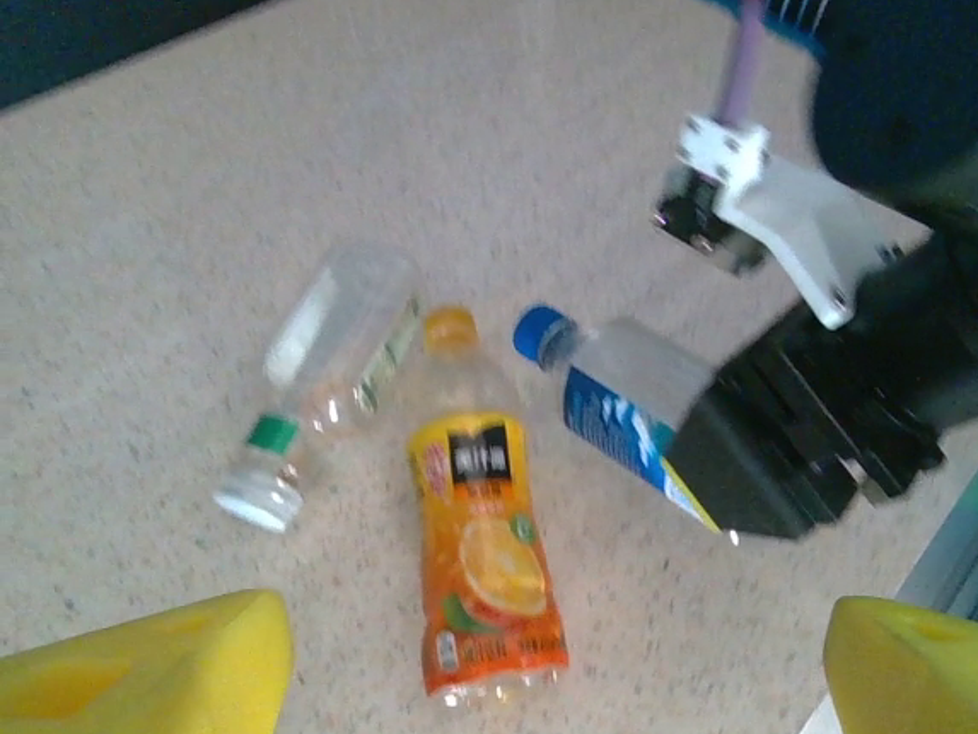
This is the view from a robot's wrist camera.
distance from fingertips to the blue-capped bottle located at (611, 408)? Roughly is fine. -> about 205 mm
